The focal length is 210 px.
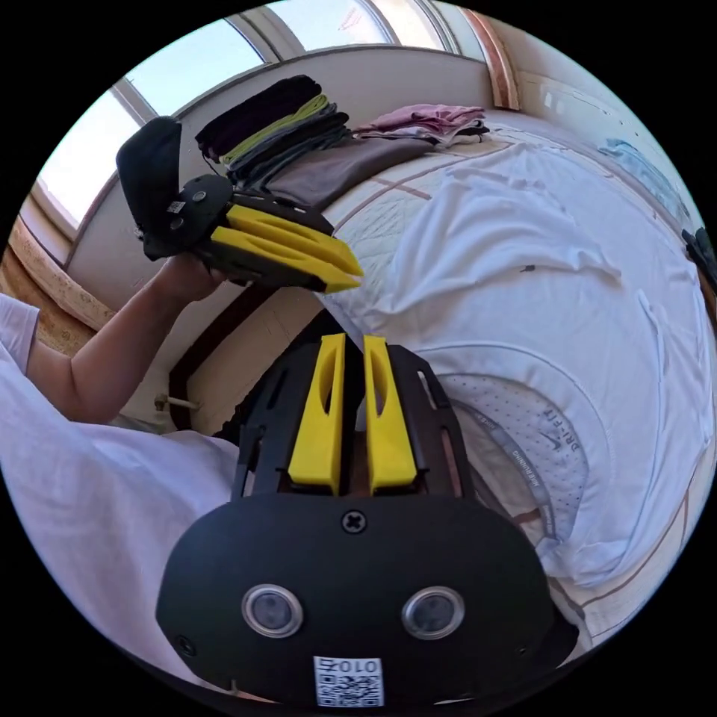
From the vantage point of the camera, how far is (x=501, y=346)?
0.125 m

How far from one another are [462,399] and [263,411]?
14.1 cm

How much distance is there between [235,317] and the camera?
108.6cm

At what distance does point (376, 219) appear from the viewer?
0.209m

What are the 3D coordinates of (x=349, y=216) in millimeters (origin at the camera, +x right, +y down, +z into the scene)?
(-13, -192, 231)

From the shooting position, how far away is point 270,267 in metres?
0.111

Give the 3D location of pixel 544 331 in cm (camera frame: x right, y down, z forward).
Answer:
(12.9, -2.4, 11.1)

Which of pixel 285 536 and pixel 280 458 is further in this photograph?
pixel 280 458

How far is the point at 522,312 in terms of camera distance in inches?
4.76

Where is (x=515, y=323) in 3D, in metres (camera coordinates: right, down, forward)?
(0.110, -0.030, 0.122)

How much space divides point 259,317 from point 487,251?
46.24 inches

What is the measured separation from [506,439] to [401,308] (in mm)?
136

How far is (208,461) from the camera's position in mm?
180

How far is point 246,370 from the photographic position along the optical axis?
100.5cm

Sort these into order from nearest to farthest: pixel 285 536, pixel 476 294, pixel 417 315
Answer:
pixel 285 536 < pixel 476 294 < pixel 417 315

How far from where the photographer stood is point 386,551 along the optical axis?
39mm

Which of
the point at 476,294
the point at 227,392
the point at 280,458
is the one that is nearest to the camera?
the point at 280,458

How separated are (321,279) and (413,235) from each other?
0.373 ft

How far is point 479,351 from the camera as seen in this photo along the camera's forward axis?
0.443ft

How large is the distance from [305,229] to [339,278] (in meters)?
0.043

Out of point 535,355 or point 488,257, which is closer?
point 535,355

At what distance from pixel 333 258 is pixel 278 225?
0.146 ft

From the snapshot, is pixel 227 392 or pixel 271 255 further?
pixel 227 392
